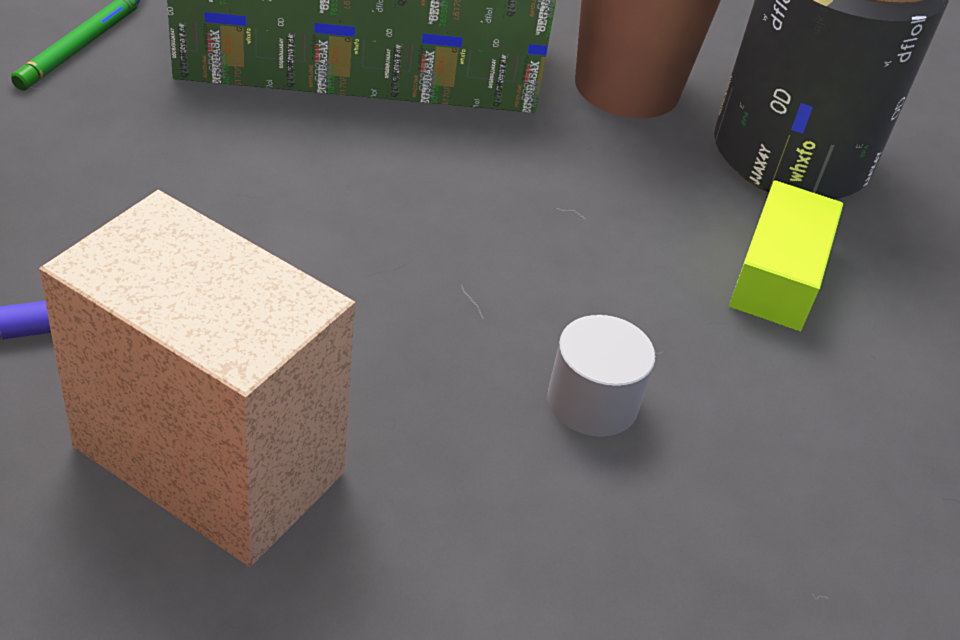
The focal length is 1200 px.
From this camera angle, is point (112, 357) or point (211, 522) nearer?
point (112, 357)

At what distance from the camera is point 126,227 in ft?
1.25

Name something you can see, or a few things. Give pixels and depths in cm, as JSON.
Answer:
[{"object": "block", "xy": [787, 256], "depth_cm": 50.7}, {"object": "cylinder", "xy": [600, 375], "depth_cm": 44.0}]

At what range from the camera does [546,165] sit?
57.7 centimetres

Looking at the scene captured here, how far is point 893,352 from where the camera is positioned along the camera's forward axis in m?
0.51

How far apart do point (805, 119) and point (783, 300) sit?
92 mm

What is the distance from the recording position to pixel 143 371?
0.36m

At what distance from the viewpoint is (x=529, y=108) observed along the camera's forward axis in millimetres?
603

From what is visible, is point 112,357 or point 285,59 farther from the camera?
point 285,59

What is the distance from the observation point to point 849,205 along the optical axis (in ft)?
1.91

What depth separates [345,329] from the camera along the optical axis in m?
0.38

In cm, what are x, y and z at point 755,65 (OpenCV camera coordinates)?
(12.6, -11.6, 55.0)

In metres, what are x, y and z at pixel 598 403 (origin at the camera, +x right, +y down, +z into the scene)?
(0.044, 0.031, 0.446)

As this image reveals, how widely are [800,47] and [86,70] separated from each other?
1.107 ft

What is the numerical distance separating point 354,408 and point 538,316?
0.305ft

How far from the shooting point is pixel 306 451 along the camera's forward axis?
0.39 m

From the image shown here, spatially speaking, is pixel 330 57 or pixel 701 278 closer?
pixel 701 278

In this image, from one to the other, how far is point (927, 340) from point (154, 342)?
335 mm
